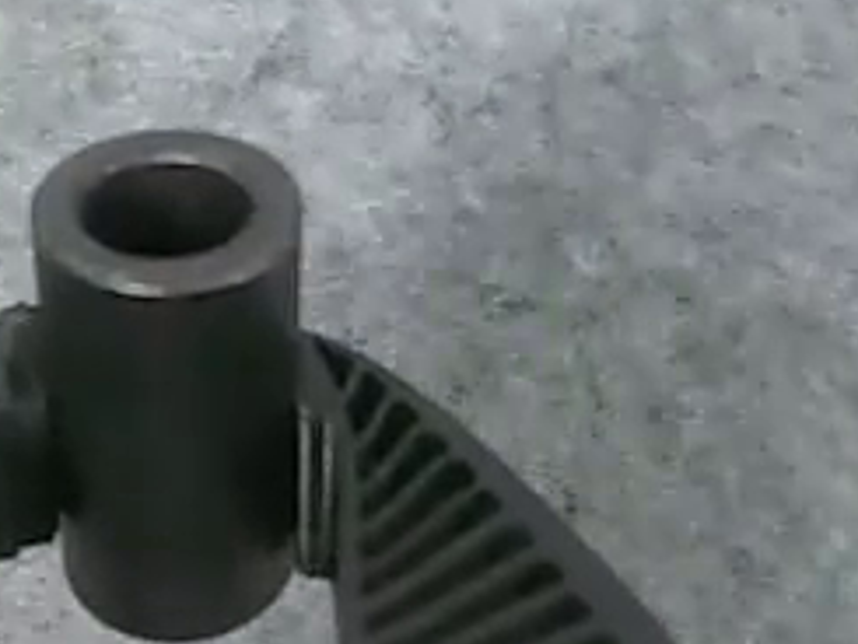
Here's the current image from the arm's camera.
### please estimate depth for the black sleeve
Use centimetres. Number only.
11.1

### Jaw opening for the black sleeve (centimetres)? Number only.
1.9

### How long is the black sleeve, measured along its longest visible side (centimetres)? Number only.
4.2

